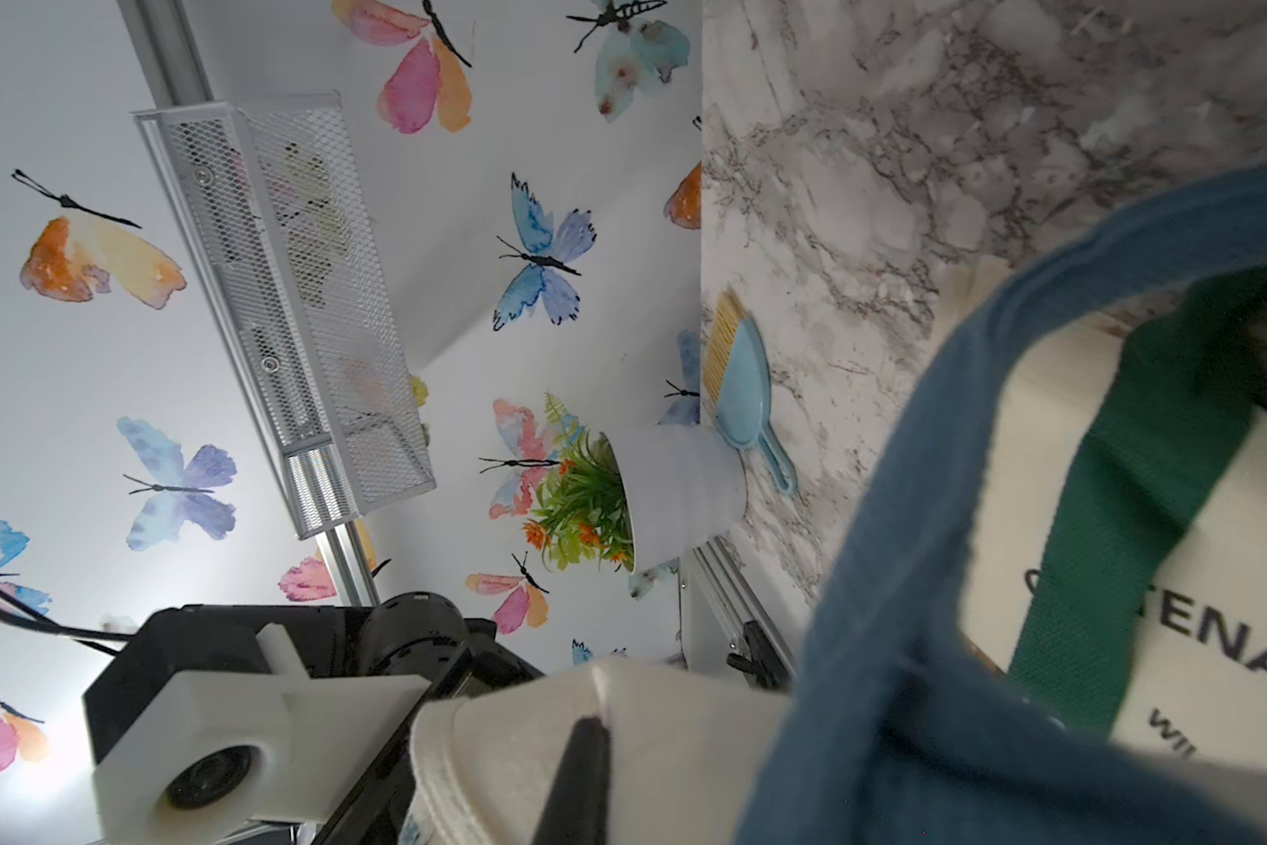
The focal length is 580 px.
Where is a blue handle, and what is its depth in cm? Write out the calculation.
Location: (772, 451)
Edge pixels: (762, 428), (794, 494)
Size in the image = sqrt((794 - 762)**2 + (494 - 428)**2) = 73 px
Actual size ~ 5.3 cm
Depth = focal length * actual size / size in the image = 580 * 5.3 / 73 = 42.1 cm
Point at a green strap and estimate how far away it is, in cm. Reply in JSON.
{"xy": [1188, 386], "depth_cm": 17.1}
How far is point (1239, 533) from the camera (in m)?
0.174
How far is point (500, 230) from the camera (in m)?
0.550
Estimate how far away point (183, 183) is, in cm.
41.3
